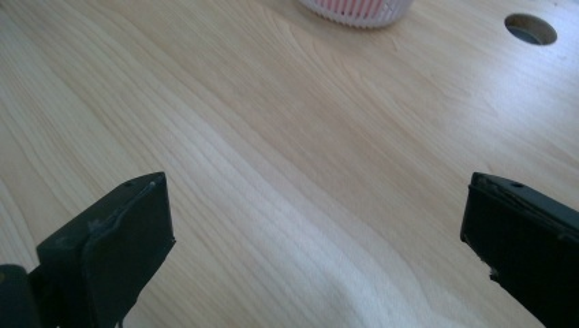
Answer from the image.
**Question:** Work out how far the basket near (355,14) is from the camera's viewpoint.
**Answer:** 26.1 cm

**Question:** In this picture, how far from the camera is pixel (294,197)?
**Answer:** 19.1 cm

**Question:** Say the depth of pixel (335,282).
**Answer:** 16.8 cm

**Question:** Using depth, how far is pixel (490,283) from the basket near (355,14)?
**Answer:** 22.8 cm

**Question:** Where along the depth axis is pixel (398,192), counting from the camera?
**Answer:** 19.7 cm

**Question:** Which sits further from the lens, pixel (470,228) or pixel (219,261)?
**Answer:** Pixel (219,261)

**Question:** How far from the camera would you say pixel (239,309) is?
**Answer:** 15.9 cm

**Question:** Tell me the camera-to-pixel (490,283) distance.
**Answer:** 17.2 cm

